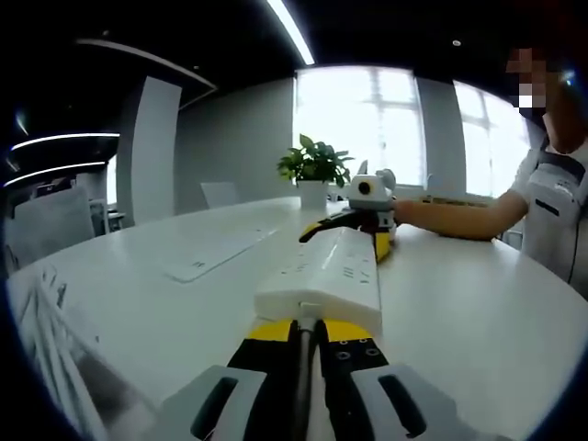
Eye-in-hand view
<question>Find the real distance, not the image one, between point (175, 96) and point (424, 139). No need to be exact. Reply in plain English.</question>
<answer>It comes to 3.5m.</answer>
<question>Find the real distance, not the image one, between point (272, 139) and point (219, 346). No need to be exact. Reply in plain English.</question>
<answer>It comes to 2.7m.</answer>
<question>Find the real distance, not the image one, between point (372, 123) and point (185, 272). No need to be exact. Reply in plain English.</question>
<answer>It comes to 2.6m.</answer>
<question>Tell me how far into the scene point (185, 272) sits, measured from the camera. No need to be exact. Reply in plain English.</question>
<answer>About 0.2m from the camera.</answer>
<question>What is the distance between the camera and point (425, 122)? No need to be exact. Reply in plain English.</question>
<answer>About 1.9m from the camera.</answer>
